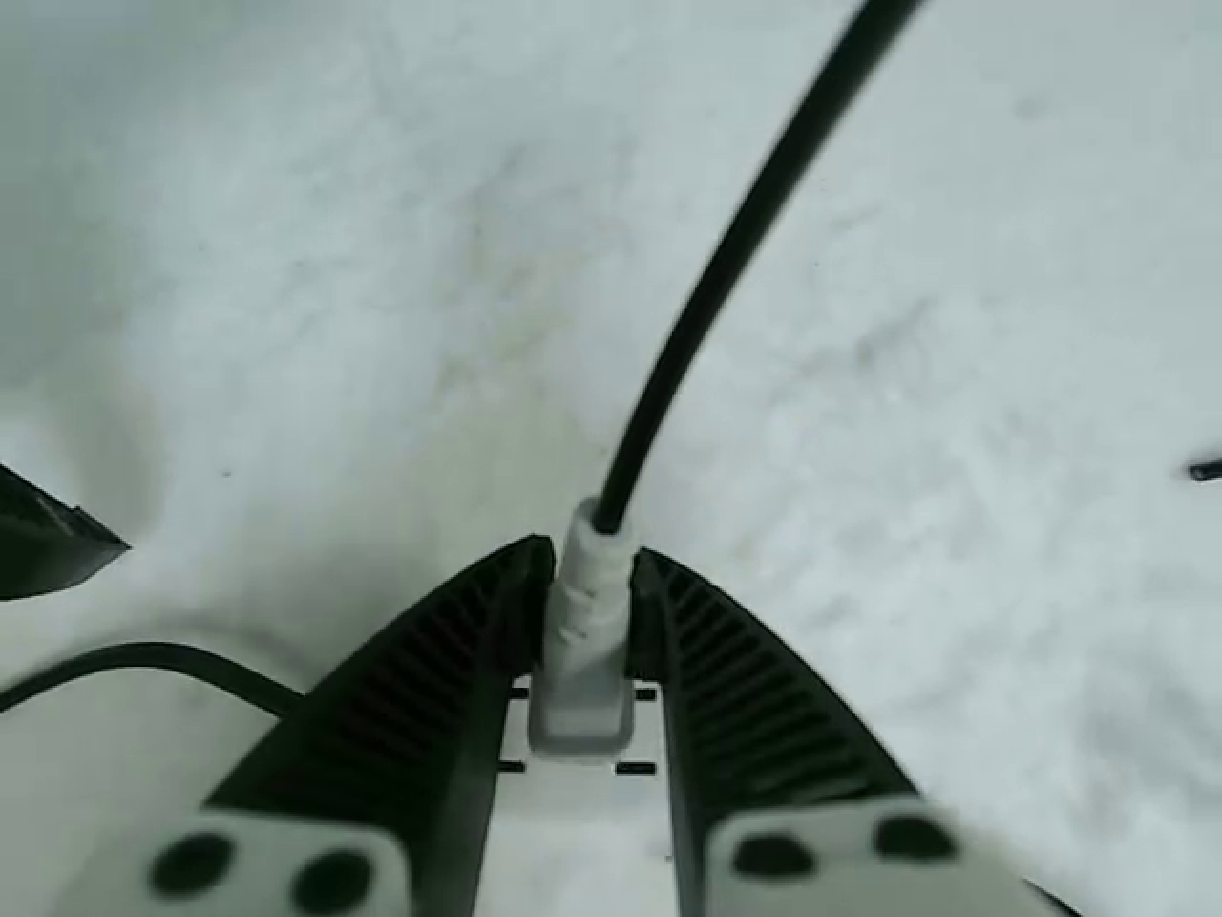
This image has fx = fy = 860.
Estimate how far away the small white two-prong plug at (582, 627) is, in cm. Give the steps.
Physical size ≈ 1.2 cm
Edge pixels: (545, 626), (629, 630)
Apparent size = √((629 − 545)² + (630 − 626)²) = 84 px
Depth = focal length × physical size ÷ apparent size = 860 × 1.2 ÷ 84 = 12.3 cm
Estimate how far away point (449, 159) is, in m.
0.234
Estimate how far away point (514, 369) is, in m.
0.209
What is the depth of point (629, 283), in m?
0.221
